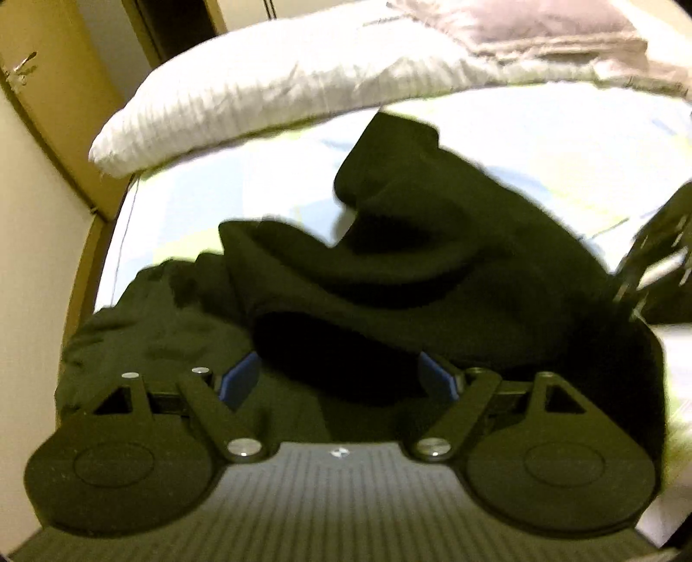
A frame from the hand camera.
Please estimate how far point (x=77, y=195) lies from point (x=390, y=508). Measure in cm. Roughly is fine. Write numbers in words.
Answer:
one hundred seventy-three centimetres
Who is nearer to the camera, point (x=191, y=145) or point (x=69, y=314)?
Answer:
point (x=191, y=145)
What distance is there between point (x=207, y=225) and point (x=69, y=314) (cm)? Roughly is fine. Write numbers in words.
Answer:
one hundred ten centimetres
